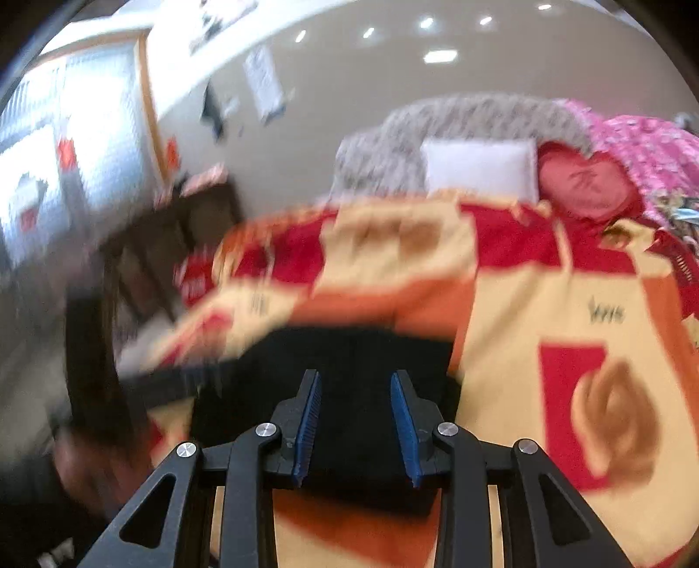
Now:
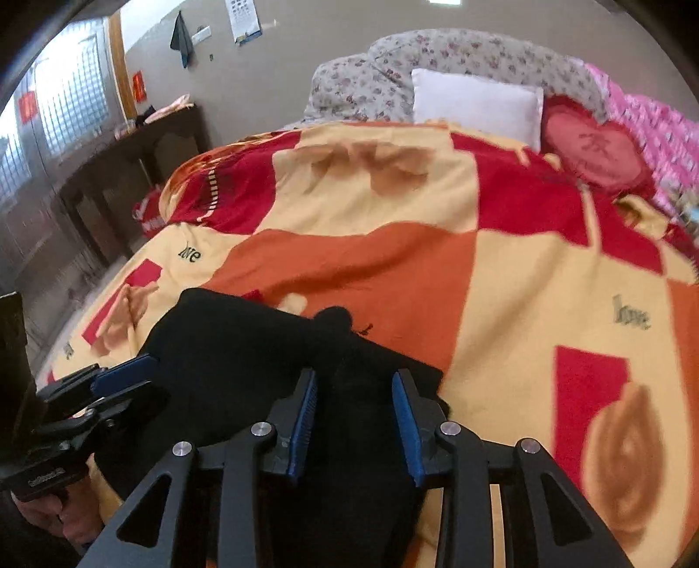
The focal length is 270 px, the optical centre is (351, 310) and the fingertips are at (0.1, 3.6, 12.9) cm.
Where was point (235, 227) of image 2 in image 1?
[294, 289]
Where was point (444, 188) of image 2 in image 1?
[452, 247]
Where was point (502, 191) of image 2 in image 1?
[493, 243]
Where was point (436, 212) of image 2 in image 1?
[446, 266]
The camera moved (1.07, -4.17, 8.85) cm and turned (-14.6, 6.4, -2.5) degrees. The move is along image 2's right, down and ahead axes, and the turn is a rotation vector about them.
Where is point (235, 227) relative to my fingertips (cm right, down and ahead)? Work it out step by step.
In image 1: (294, 289)
Lens distortion: too large to triangulate
Depth by eye ≈ 30.6 cm
Right of the camera ≈ -14.6 cm
Down from the camera ≈ -10.3 cm
From the fingertips = (right, down, depth) − fingertips = (-14.6, -10.3, 30.6) − (0.1, 3.6, 12.9) = (-14.7, -13.9, 17.7) cm
If I closed now, would that point be between the fingertips? no
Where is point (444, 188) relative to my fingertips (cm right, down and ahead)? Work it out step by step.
In image 1: (452, 247)
Lens distortion: too large to triangulate
Depth by eye ≈ 23.2 cm
Right of the camera ≈ 9.1 cm
Down from the camera ≈ -11.8 cm
From the fingertips = (right, down, depth) − fingertips = (9.1, -11.8, 23.2) − (0.1, 3.6, 12.9) = (9.0, -15.4, 10.3) cm
If I closed now, would that point be between the fingertips? no
